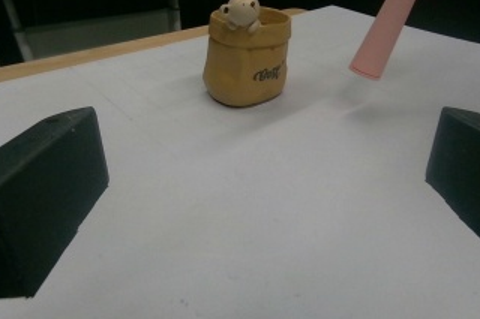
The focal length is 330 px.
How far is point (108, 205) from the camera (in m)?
0.207
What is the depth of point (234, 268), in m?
0.175
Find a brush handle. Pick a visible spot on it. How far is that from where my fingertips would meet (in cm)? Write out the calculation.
Where the fingertips would meet: at (265, 125), depth ≈ 10.8 cm
Brush handle: at (371, 59), depth ≈ 28.7 cm
Forward = object depth - fingertip depth = 28.7 - 10.8 = 17.9 cm
Right of the fingertips ≈ 10.1 cm
Down from the fingertips ≈ -6.7 cm
Straight-line distance = sqrt(forward^2 + right^2 + down^2) = sqrt(17.9^2 + 10.1^2 + (-6.7)^2) = 21.6 cm
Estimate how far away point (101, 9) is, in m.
1.612
